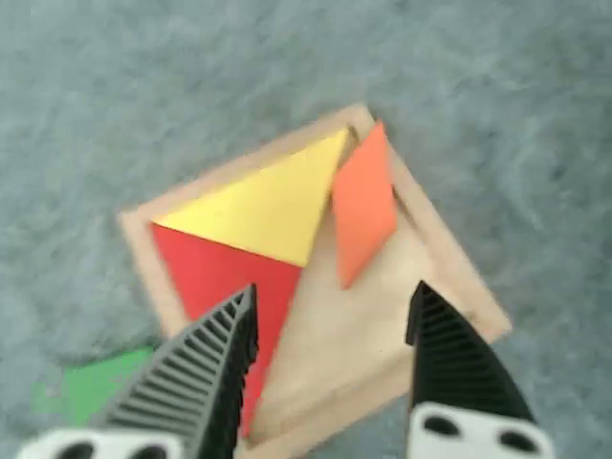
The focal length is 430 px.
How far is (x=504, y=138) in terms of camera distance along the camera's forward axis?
0.20 meters

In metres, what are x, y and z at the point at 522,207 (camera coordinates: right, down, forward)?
(0.097, -0.010, 0.192)

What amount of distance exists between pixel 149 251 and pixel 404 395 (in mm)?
124

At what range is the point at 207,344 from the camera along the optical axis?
9.8cm

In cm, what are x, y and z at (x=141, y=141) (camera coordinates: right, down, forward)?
(-7.9, -4.3, 20.9)

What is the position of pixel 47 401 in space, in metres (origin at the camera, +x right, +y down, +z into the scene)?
(-0.107, 0.071, 0.180)

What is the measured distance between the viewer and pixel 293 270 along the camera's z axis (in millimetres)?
183

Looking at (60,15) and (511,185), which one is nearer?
(511,185)

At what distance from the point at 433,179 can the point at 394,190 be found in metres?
0.02

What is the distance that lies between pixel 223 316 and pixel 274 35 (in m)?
0.17

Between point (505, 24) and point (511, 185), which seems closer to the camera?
point (511, 185)

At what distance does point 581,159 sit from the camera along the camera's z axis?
0.20 metres

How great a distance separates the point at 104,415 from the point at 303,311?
11.2 cm

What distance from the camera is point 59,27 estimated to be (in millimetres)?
228

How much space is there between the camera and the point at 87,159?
20.7cm

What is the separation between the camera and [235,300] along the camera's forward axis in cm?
11.2

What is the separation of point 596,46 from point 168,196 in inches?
8.55

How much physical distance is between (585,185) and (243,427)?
0.589ft

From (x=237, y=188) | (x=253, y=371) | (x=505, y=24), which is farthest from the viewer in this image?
(x=505, y=24)

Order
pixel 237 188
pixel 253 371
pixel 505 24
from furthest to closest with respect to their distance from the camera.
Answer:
pixel 505 24 → pixel 237 188 → pixel 253 371

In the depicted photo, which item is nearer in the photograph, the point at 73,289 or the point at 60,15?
the point at 73,289

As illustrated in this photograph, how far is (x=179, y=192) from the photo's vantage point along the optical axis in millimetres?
193

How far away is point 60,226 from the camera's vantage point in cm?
19.9
